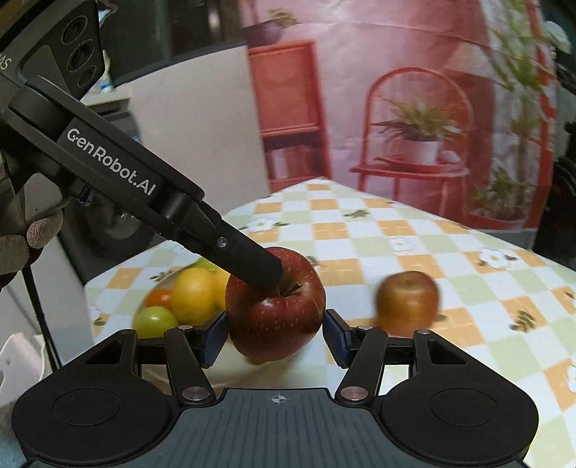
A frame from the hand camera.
Measure the surface at (259, 395) to the surface at (376, 70), straight line.
A. 505 millimeters B. 888 millimeters
Answer: B
how far between the surface at (174, 180) and the surface at (439, 99)
A. 3123 millimeters B. 933 millimeters C. 1396 millimeters D. 2088 millimeters
Answer: B
In the actual world, the surface at (320, 228) is how far from the surface at (294, 216)?
A. 38 millimeters B. 234 millimeters C. 127 millimeters D. 69 millimeters
Answer: D
Which one is closer to the lens, the surface at (309, 238) or the surface at (259, 395), in this image?
A. the surface at (309, 238) B. the surface at (259, 395)
Answer: B
which is nearer, the surface at (294, 216) or the surface at (376, 70)
A. the surface at (376, 70) B. the surface at (294, 216)
Answer: B
What is the depth value of the surface at (320, 228)?
A. 1602 millimeters B. 840 millimeters C. 440 millimeters D. 231 millimeters
Answer: C
